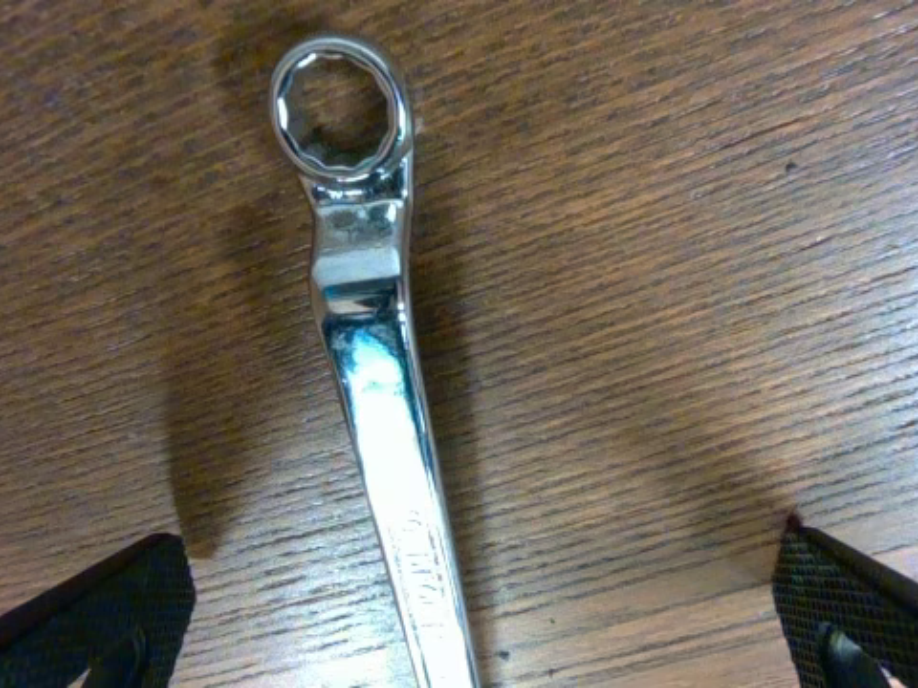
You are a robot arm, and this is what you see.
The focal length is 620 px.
How far sideways, vertically and forward or back is the shiny chrome wrench from the tool tip? I need it in inches. Roughly is fine. Positive means right and down and forward.
-1, -2, 0
